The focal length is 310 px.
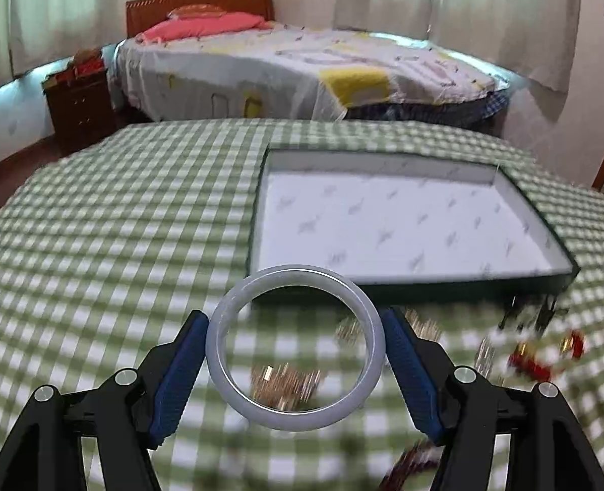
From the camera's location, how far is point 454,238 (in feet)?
0.991

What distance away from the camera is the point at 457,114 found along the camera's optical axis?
41.15 inches

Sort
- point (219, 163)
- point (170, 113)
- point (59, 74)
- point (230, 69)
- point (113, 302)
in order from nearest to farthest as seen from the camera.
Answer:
point (113, 302) → point (219, 163) → point (230, 69) → point (170, 113) → point (59, 74)

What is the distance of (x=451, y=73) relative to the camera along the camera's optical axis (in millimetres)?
1081

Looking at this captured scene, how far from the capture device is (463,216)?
33.3 cm

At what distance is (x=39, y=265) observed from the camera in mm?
244

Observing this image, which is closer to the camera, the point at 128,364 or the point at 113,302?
the point at 128,364

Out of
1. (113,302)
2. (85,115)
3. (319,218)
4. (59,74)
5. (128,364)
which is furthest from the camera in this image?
(85,115)

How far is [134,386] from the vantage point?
0.216 feet

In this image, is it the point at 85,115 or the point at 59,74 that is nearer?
the point at 59,74

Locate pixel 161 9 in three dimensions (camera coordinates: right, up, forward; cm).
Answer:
(-109.5, 183.6, 169.4)

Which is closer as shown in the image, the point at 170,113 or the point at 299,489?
the point at 299,489

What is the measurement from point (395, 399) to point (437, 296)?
0.091 meters

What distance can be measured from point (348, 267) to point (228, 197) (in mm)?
162

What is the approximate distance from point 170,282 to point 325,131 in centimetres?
38.3

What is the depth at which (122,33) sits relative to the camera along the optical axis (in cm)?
157.4

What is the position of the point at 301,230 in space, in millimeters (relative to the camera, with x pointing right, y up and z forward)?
(0, 14, 300)

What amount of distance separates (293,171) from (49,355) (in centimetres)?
33.5

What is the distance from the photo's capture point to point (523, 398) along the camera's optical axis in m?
0.063

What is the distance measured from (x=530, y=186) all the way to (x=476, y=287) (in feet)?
1.111

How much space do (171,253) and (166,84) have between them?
1189 mm

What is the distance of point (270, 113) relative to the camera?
0.714 metres

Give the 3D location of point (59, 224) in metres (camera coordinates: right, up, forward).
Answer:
(-0.300, 0.024, 0.295)
